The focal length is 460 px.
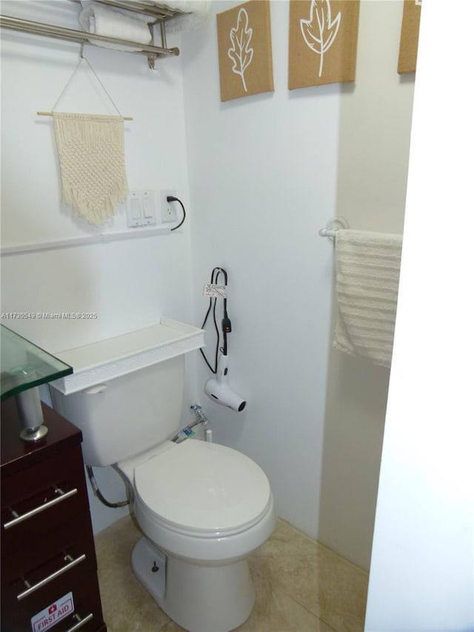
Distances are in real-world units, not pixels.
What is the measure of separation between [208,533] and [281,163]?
1.12m

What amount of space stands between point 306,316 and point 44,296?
0.84 meters

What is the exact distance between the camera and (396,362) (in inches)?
20.1

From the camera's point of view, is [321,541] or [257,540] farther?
[321,541]

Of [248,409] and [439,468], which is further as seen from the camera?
[248,409]

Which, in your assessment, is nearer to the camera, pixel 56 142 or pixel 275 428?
pixel 56 142

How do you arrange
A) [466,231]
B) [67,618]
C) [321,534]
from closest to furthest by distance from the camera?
[466,231] → [67,618] → [321,534]

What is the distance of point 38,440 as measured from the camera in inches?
42.1

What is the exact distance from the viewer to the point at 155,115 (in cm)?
161

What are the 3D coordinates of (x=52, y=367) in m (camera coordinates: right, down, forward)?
(-0.41, 0.11, 1.04)

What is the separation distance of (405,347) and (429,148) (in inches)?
7.9

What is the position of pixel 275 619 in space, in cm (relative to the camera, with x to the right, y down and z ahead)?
(12, 97, 148)

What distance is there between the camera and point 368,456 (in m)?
1.51

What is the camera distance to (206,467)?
4.83ft

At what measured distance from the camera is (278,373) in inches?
66.5

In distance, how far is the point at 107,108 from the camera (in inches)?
58.0

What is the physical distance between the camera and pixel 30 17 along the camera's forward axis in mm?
1268

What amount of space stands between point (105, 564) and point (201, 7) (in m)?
1.87

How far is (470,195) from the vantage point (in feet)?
1.40

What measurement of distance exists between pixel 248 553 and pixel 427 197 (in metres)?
1.15

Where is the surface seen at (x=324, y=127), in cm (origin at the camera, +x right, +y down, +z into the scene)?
(25, -55, 135)

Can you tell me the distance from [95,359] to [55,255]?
1.13 ft

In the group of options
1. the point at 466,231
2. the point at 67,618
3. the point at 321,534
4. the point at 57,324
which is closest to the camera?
the point at 466,231
